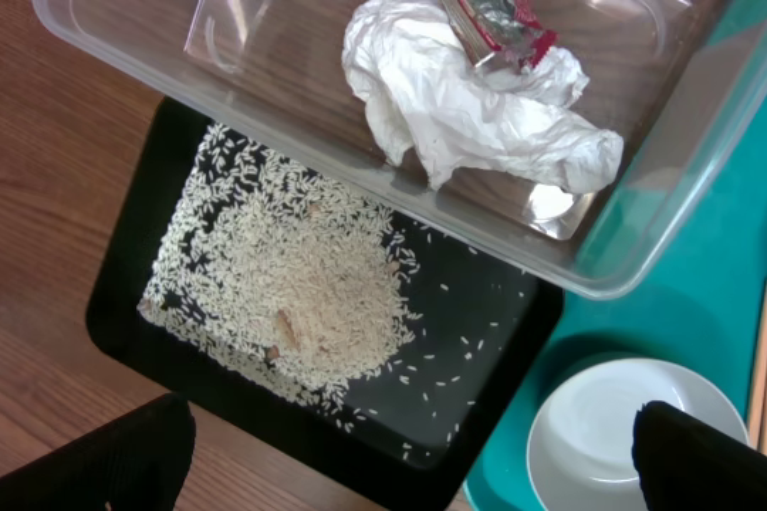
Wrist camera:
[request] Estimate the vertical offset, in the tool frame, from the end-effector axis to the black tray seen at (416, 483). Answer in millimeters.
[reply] down by 214
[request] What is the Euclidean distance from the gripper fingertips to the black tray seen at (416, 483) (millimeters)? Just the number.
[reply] 261
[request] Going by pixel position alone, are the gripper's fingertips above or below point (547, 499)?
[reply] above
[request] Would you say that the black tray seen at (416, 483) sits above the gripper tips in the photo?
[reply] no
